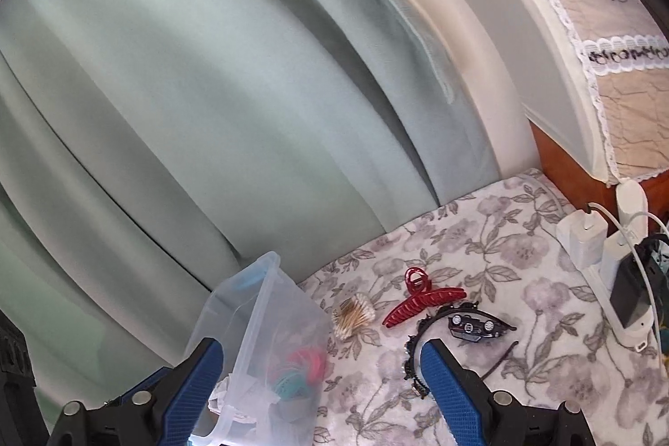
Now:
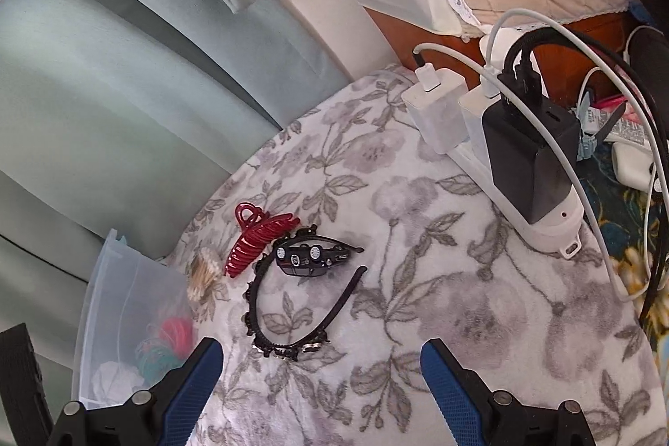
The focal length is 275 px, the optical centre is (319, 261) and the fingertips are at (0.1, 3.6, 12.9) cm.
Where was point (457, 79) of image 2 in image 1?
[604, 224]
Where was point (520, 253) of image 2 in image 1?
[613, 346]
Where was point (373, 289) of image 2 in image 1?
[520, 358]
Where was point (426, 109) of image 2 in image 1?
[584, 243]
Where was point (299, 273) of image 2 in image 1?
[466, 338]
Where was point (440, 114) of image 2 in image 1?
[588, 246]
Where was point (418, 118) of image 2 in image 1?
[575, 246]
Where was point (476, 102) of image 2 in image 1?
[614, 247]
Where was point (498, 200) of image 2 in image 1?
[607, 310]
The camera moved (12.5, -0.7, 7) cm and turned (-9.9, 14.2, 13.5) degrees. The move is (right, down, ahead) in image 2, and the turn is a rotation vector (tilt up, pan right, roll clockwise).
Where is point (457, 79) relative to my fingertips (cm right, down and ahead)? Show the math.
Same point in image 1: (604, 224)
Lens distortion: too large to triangulate
Depth ≈ 13.6 cm
Right of the camera ≈ 9.2 cm
Down from the camera ≈ -12.2 cm
Offset = (right, down, depth) - fingertips = (9.2, -12.2, 13.6) - (0.1, 3.6, 12.9) = (9.1, -15.8, 0.7) cm
Is that point where the fingertips would close? no
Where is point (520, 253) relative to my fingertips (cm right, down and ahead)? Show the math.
Same point in image 1: (613, 346)
Lens distortion: too large to triangulate
Depth ≈ 14.7 cm
Right of the camera ≈ 13.4 cm
Down from the camera ≈ -0.6 cm
Offset = (right, down, depth) - fingertips = (13.4, -0.6, 14.7) - (0.1, 3.6, 12.9) = (13.3, -4.2, 1.8) cm
Is that point where the fingertips would close? no
